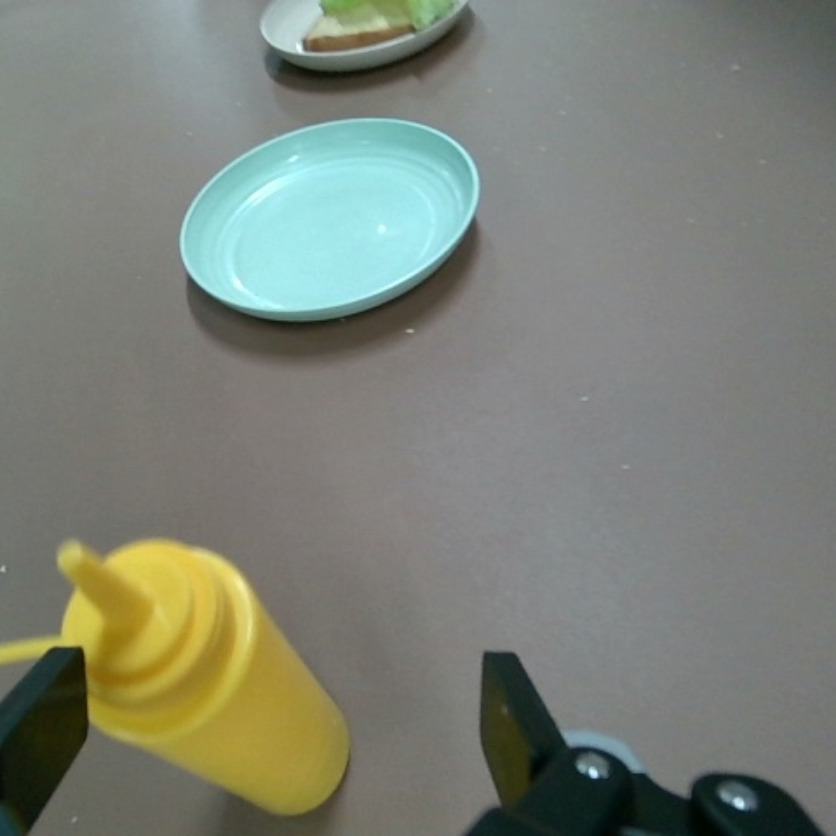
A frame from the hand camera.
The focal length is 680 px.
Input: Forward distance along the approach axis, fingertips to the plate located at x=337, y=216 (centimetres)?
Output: Roughly 31.8 centimetres ahead of the tips.
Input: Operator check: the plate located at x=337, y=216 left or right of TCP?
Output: I'm going with right.
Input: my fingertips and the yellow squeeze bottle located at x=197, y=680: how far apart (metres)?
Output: roughly 0.025 metres
